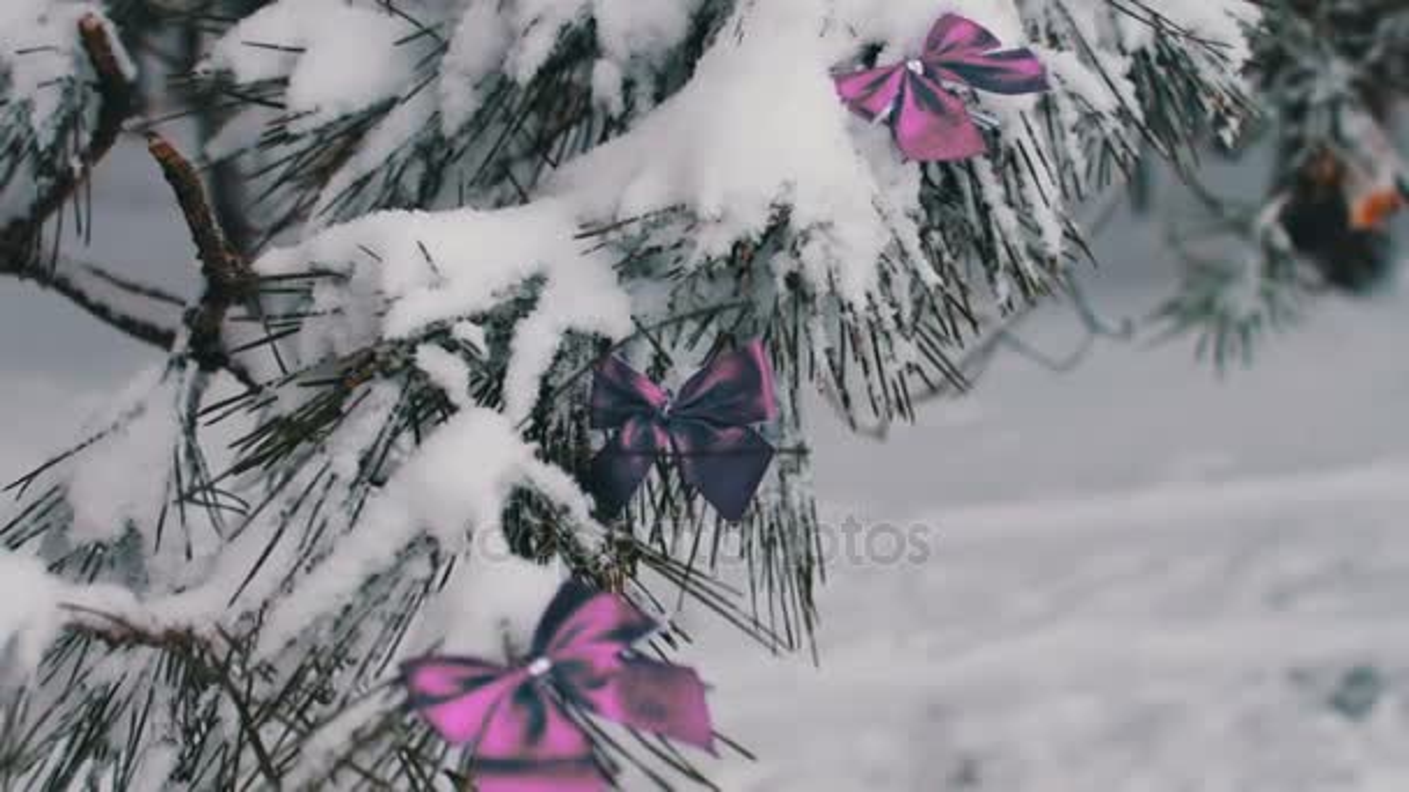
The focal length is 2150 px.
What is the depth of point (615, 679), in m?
0.697
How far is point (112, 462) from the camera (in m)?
0.867
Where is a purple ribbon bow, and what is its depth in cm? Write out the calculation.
Pixel: (932, 93)
Opposite edges: (863, 116), (1037, 56)
Apparent span = sqrt((1037 - 863)^2 + (116 - 56)^2) = 184 px
Real span: about 7.0 cm
Depth = focal length * real span / apparent span = 2150 * 7.0 / 184 = 81.8 cm
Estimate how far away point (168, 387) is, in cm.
88.3
